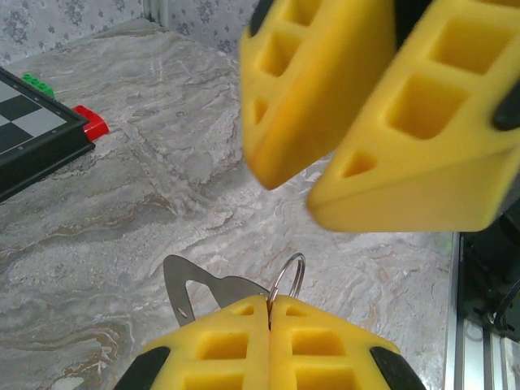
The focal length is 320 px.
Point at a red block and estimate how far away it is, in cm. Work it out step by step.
Position in the image: (92, 123)
Opposite edges: (84, 106), (100, 137)
Size in the image = √((100 − 84)² + (137 − 106)²) = 35 px
Physical size ≈ 5.0 cm
Distance from the camera = focal length × physical size ÷ size in the image = 320 × 5.0 ÷ 35 = 45.7 cm
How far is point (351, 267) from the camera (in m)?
0.371
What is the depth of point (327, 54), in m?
0.073
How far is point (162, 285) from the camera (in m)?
0.315
